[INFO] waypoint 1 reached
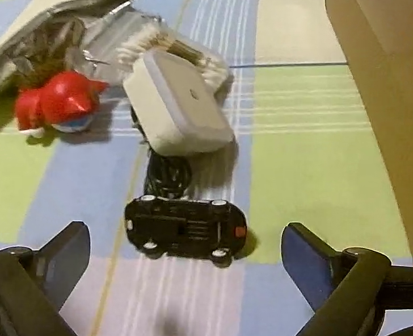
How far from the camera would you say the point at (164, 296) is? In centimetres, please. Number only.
22.4
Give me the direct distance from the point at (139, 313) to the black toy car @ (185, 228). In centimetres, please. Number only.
5.3
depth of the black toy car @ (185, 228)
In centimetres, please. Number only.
22.6
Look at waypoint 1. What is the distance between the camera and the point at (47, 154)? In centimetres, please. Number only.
30.7
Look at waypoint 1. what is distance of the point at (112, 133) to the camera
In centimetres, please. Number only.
31.3
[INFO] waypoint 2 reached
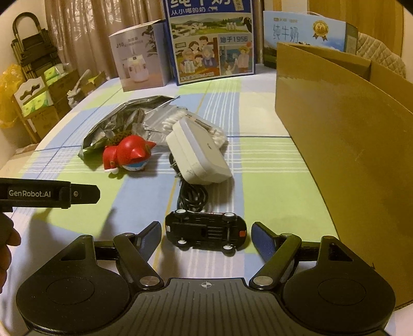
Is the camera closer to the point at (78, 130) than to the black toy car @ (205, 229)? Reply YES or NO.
NO
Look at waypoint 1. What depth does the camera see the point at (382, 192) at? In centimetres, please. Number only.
24.6
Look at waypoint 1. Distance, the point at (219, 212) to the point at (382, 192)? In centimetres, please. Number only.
10.4
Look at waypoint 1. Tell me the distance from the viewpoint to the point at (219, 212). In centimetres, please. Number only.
22.3
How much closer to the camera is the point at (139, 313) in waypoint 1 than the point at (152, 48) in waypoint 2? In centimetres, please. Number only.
17.2
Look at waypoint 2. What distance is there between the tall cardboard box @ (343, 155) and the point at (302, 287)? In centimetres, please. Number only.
13.1
